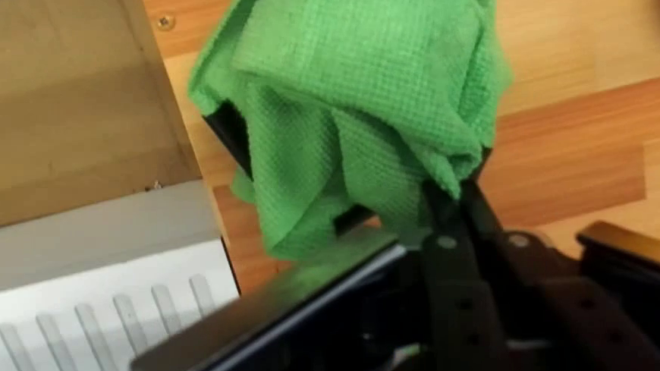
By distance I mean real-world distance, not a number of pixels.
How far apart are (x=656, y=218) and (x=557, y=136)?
0.068 m

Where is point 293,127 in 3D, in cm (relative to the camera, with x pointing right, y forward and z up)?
(-1.1, 16.4, 1.7)

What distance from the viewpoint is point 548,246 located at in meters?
0.125

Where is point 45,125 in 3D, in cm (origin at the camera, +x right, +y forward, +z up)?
(-16.7, 33.8, 3.6)

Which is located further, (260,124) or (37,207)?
(37,207)

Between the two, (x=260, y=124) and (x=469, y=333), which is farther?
(x=260, y=124)

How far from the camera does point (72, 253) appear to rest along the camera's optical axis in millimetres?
302

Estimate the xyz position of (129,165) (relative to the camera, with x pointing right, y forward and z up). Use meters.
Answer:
(-0.125, 0.356, 0.013)

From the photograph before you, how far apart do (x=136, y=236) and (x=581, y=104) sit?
231 millimetres

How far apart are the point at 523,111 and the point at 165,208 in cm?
20.7

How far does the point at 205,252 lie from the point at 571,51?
0.624 feet

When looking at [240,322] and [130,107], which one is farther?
[130,107]

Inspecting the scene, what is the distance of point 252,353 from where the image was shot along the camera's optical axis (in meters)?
0.094

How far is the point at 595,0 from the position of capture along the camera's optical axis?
0.224 metres

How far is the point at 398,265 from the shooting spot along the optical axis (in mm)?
124

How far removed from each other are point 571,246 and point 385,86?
6.96 inches

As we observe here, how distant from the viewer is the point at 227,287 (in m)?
0.279

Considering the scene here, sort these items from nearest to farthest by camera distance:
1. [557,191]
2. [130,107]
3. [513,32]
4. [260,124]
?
[260,124]
[513,32]
[557,191]
[130,107]

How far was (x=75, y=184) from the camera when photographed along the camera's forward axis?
35.8 cm

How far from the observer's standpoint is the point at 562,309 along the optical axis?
9.4cm

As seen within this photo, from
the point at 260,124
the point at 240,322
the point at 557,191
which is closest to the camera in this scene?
the point at 240,322

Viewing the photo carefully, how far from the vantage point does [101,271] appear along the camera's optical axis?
276 mm

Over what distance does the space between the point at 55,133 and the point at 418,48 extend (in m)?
0.276
